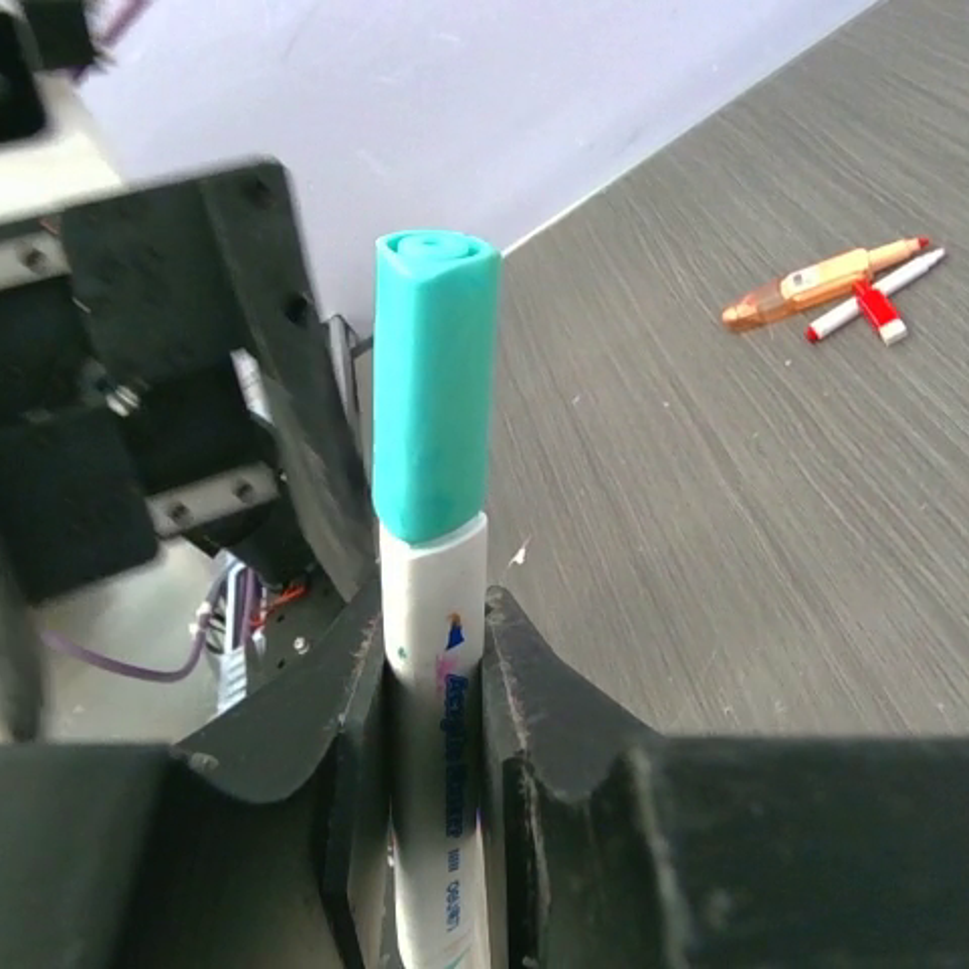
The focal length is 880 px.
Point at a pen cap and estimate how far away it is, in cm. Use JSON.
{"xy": [439, 267], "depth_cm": 8.0}
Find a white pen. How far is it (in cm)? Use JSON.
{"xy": [903, 277], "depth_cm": 47.0}
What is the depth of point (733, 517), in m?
0.448
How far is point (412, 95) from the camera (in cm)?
73.0
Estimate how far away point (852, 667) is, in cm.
36.8
